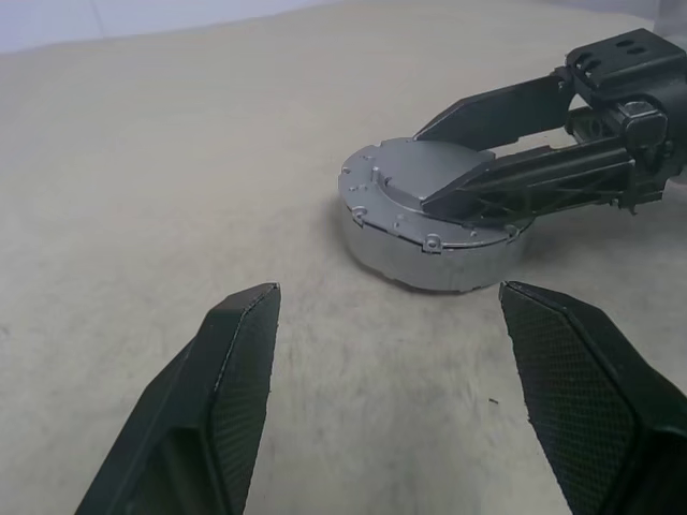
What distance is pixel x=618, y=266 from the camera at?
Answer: 184 millimetres
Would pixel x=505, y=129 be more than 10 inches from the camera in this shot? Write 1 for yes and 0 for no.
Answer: 0
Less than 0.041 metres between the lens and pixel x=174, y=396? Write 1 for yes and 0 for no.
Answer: 0
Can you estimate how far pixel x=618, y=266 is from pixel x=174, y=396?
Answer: 191 millimetres
